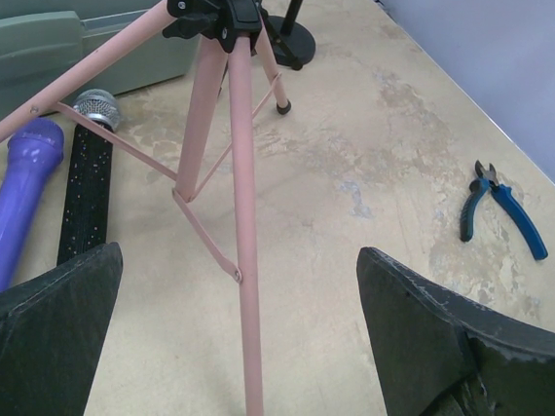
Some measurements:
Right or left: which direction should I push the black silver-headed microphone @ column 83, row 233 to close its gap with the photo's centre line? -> right
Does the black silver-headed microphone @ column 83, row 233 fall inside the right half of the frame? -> no
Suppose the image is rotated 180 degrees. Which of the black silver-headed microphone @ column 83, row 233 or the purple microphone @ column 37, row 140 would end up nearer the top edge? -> the black silver-headed microphone
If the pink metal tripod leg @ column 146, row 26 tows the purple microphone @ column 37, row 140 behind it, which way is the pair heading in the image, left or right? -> right
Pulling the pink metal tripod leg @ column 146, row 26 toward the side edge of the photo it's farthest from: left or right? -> right
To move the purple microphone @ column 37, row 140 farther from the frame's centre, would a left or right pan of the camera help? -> right
